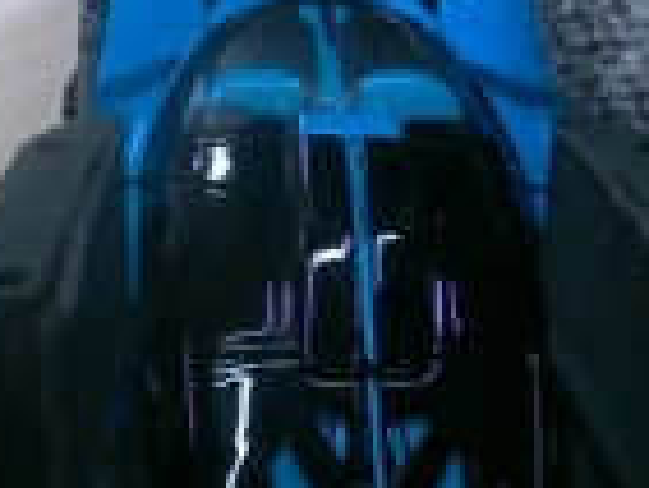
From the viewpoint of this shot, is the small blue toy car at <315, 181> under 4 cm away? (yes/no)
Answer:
No
